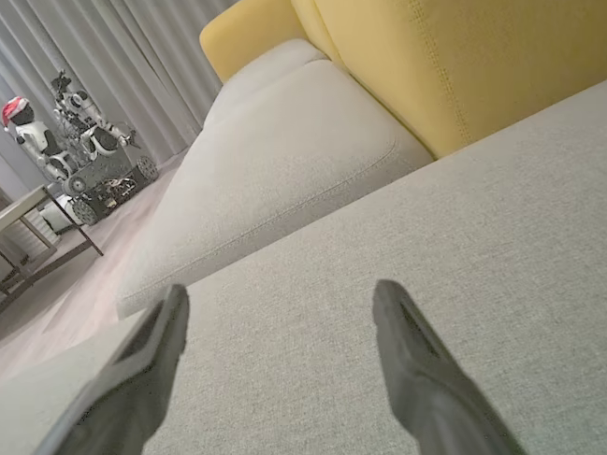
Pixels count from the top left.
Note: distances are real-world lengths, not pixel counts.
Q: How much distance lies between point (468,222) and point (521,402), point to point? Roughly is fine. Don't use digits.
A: fifteen centimetres
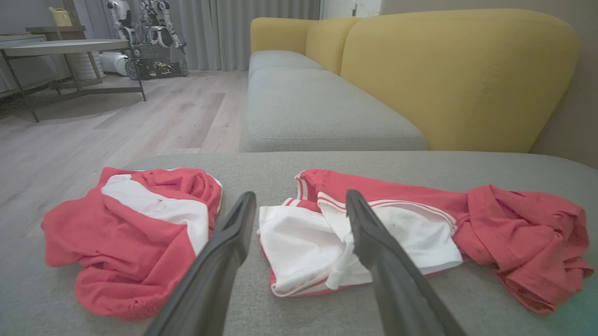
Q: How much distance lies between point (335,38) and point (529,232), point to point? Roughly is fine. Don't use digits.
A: one hundred seventy-two centimetres
